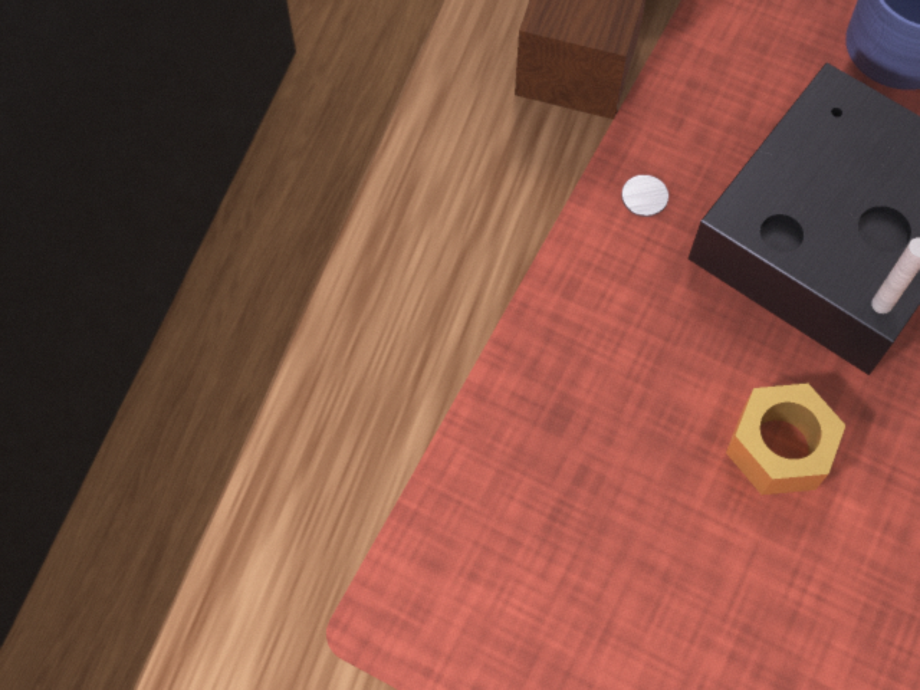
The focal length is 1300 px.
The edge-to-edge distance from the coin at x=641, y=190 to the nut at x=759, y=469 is 97 mm.
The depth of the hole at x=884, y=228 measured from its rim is 5 mm.
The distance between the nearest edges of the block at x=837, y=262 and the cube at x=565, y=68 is 67 mm.
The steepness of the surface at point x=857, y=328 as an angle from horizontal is 89 deg.
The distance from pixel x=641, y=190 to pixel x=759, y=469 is 142 mm.
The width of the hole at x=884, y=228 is 22 mm.
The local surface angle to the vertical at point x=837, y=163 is 90 deg.
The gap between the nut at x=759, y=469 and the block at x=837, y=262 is 29 mm.
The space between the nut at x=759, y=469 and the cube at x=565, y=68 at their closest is 150 mm.
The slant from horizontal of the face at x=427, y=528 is 0 deg.
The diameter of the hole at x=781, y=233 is 18 mm.
